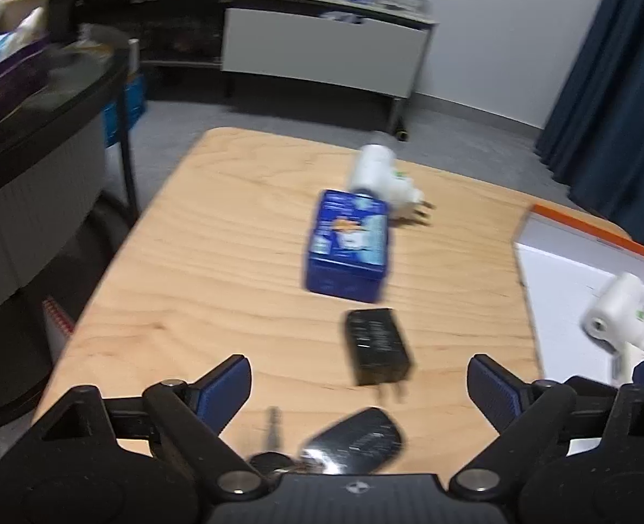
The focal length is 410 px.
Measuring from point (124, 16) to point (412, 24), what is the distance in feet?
3.052

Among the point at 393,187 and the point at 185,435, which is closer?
the point at 185,435

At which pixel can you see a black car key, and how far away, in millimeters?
[357, 443], 192 millimeters

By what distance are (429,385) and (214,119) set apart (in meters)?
1.225

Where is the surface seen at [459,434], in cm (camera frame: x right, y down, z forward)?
(8.3, 10.7, 22.5)

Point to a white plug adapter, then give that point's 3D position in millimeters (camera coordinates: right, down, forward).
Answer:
(387, 180), at (54, -68, 331)

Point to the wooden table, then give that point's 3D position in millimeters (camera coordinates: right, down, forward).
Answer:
(232, 278), at (-64, 11, 287)

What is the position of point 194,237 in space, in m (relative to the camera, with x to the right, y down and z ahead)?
(-0.101, -0.020, 0.310)

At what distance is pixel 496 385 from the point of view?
108 millimetres

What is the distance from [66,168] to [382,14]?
999mm

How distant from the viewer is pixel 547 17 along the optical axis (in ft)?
4.111

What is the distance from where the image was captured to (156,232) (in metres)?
0.306

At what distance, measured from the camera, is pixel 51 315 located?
44.2 cm

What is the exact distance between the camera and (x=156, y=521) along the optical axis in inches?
1.89

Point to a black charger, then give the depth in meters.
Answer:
(377, 345), 0.234 meters

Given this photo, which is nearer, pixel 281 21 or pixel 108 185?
pixel 108 185

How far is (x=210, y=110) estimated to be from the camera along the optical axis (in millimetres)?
1299

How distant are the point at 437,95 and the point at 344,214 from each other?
1.544 meters

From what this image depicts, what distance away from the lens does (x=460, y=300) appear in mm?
304

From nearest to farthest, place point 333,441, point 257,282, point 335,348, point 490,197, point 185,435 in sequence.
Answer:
point 185,435
point 333,441
point 335,348
point 257,282
point 490,197

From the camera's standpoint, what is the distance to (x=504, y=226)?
390 millimetres

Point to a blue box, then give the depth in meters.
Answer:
[349,245], 0.279 meters
